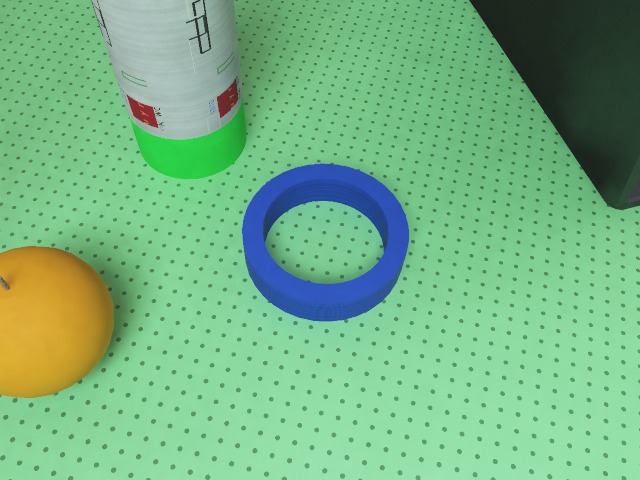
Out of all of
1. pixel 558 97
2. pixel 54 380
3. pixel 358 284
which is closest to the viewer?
pixel 54 380

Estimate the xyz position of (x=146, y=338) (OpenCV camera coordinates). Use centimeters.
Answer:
(-10.0, 5.7, 34.8)

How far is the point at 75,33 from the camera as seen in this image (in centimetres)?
48.6

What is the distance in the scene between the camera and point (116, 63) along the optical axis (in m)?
0.341

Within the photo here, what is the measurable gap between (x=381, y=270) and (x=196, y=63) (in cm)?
15.5

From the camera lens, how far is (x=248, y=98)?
1.487ft

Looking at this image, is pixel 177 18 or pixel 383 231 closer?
pixel 177 18

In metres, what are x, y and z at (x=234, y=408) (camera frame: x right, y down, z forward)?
(-0.046, 0.091, 0.328)

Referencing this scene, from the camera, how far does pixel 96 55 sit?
0.473 meters

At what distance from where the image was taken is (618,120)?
359mm

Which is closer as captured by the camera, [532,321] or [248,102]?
[532,321]

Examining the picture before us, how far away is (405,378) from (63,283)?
0.615 ft

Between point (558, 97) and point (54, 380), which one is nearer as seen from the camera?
point (54, 380)

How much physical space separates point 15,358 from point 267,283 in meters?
0.132

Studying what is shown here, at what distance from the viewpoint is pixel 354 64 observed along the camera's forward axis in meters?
0.477

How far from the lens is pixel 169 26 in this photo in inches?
12.09

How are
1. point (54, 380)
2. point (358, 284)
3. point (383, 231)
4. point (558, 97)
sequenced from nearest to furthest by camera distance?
point (54, 380) < point (358, 284) < point (383, 231) < point (558, 97)

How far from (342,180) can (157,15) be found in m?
0.146

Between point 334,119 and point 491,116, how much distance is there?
11.8 cm

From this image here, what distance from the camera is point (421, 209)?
0.404m

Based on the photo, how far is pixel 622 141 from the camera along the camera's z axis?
1.190 feet

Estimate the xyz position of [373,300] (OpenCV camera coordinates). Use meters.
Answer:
(0.031, 0.035, 0.353)

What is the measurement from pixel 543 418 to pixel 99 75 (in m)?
0.389
